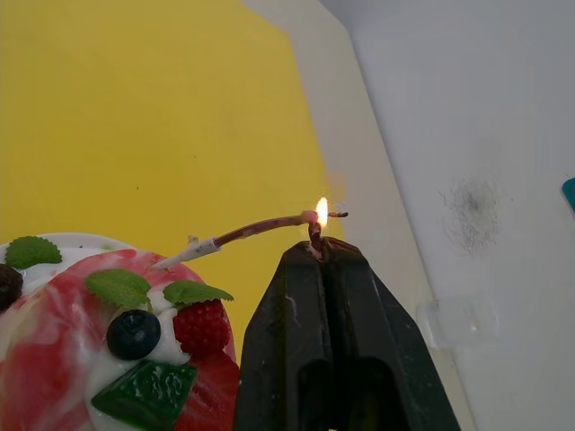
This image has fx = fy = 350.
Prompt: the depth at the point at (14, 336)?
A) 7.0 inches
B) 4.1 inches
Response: B) 4.1 inches

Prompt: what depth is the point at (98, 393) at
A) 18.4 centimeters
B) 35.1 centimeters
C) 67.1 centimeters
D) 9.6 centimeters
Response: D) 9.6 centimeters

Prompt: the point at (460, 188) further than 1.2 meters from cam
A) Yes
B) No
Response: B) No

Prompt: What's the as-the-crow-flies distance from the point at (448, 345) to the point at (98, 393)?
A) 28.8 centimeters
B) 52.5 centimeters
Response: B) 52.5 centimeters

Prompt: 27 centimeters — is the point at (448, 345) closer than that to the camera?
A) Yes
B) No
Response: B) No

